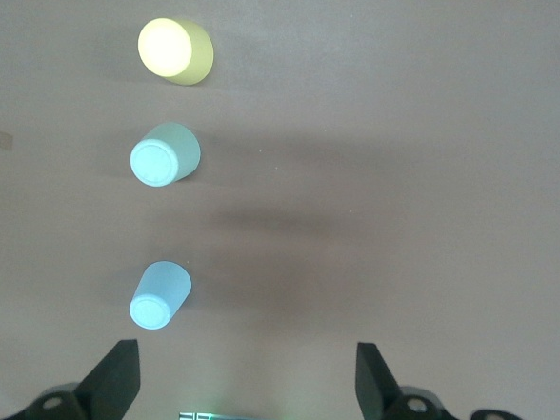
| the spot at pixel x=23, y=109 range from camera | 48.2cm |
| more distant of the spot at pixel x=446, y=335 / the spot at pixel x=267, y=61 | the spot at pixel x=446, y=335 |
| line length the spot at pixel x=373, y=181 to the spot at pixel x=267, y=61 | 21.4cm |
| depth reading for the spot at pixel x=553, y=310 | 58.8cm |
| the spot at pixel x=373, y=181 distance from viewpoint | 51.6cm |
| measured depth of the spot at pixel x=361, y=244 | 54.8cm |
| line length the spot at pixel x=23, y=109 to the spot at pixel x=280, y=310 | 46.4cm |
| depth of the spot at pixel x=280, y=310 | 58.9cm |
